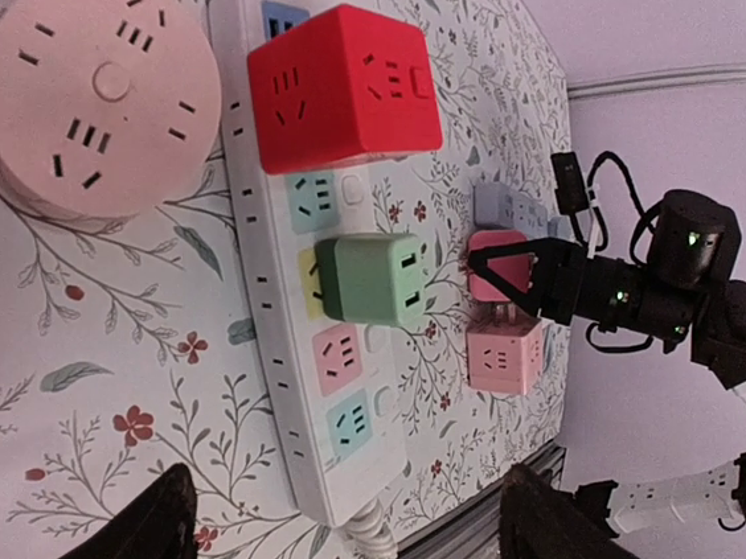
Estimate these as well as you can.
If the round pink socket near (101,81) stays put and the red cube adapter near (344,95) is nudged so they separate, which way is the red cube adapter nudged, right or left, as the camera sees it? Right.
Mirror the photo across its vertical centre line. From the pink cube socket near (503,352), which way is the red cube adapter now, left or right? Right.
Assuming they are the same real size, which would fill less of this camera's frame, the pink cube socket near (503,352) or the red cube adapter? The pink cube socket.
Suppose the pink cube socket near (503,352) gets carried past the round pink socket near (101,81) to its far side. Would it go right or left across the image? Left.
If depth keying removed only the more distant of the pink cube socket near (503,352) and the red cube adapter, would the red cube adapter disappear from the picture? No.
